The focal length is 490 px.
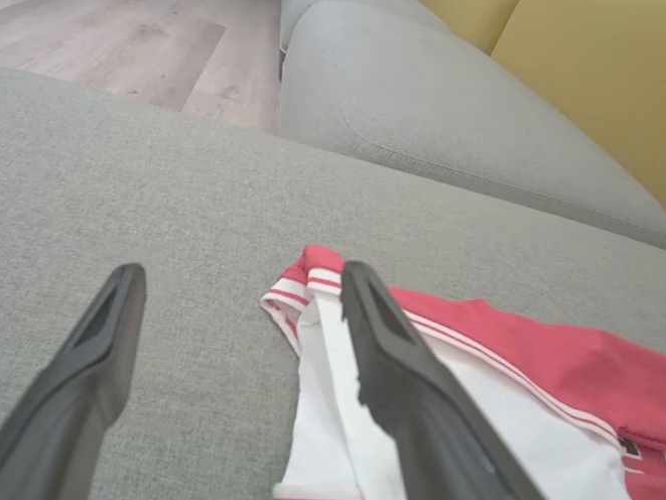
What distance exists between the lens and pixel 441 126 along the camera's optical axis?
2.379 ft

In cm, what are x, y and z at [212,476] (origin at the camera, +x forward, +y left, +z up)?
(18.6, 4.6, -8.7)

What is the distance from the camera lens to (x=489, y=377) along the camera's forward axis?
24.5cm

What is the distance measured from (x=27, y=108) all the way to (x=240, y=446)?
31.3cm

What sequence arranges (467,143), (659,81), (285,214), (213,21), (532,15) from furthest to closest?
1. (213,21)
2. (532,15)
3. (659,81)
4. (467,143)
5. (285,214)

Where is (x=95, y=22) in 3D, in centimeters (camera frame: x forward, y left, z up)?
(168.6, 88.0, 85.5)

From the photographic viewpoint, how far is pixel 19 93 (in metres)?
0.363

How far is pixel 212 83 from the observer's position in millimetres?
1586

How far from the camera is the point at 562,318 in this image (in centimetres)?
35.3

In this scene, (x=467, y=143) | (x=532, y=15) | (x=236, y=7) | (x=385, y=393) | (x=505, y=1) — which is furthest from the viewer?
(x=236, y=7)

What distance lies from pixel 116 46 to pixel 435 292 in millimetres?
1653

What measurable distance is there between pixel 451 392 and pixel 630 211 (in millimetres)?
798

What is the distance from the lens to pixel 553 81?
1.297 metres

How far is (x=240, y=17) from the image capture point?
2475 millimetres

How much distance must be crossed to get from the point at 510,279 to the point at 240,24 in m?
2.334

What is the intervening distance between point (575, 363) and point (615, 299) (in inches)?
5.93

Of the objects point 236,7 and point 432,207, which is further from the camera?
point 236,7

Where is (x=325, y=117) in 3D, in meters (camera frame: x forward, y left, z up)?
(0.742, 0.012, 0.199)

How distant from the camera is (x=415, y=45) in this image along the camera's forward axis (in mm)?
1133

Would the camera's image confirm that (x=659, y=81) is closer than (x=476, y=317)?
No

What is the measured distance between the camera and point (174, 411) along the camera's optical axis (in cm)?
19.7

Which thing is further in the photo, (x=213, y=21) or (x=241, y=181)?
(x=213, y=21)

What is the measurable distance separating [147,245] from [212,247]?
1.48 inches
